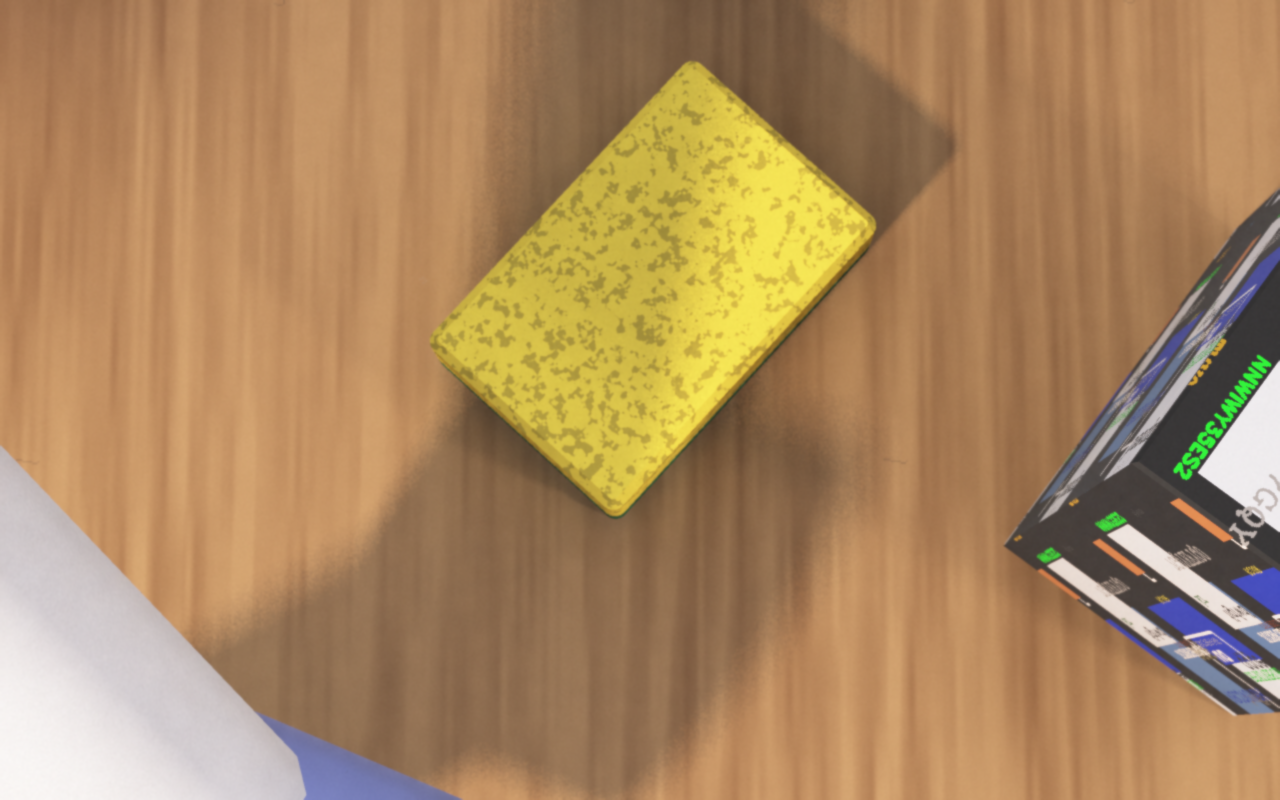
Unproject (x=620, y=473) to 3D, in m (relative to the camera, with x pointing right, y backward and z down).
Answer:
(-0.004, -0.575, 0.016)

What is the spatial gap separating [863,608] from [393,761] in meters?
0.111

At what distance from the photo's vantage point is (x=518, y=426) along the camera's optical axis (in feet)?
1.899

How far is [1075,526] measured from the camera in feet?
1.685

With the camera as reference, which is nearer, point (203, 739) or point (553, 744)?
point (203, 739)

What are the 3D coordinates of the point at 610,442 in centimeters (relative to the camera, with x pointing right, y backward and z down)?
(-0.6, -57.6, 0.9)

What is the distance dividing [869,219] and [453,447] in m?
0.107

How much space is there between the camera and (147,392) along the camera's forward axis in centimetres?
60.5

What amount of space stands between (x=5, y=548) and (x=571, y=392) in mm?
182

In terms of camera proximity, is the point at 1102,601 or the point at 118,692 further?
the point at 1102,601

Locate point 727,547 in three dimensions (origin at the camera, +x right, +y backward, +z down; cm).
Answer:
(2.0, -59.9, 3.3)

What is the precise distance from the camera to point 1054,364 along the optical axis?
23.75 inches

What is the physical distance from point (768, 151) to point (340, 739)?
0.532 feet

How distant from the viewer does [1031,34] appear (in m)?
0.613

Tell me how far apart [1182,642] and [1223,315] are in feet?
0.362

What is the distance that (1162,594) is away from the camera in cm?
51.6

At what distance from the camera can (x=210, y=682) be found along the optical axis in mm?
472

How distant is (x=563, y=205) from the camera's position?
58.3 cm

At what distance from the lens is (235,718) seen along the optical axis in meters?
0.475

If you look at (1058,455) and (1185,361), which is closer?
(1185,361)

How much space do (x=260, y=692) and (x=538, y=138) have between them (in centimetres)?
14.1
